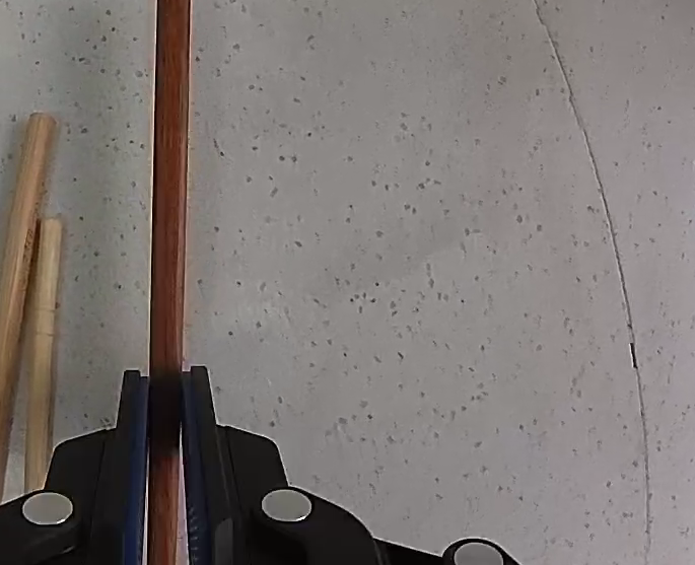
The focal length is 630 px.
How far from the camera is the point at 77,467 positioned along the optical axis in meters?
0.086

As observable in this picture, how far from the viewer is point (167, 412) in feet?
0.390

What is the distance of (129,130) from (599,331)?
13.1cm

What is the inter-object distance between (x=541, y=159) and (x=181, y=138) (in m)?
0.093

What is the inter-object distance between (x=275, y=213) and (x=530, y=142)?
70 millimetres

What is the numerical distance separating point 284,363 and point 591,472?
90 mm

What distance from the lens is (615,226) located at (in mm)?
161

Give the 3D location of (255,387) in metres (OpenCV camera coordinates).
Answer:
(-0.021, 0.024, 0.141)

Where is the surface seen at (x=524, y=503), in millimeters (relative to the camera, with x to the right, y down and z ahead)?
(49, 56, 152)

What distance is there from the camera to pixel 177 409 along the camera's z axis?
0.391 feet

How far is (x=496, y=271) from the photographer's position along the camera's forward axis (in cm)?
15.3

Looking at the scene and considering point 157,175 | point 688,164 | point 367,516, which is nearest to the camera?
point 157,175

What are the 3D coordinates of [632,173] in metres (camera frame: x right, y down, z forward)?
(0.083, -0.028, 0.163)

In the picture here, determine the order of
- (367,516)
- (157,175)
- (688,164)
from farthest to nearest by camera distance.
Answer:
(688,164)
(367,516)
(157,175)

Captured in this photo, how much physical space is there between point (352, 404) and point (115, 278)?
0.063 meters

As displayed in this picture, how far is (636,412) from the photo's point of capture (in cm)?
16.0

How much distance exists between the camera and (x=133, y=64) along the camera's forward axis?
140 millimetres

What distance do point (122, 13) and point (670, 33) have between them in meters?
0.166

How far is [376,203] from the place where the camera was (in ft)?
0.488

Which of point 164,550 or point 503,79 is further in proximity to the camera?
point 503,79

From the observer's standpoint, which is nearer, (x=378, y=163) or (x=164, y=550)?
(x=164, y=550)

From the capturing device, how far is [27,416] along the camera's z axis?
0.129m
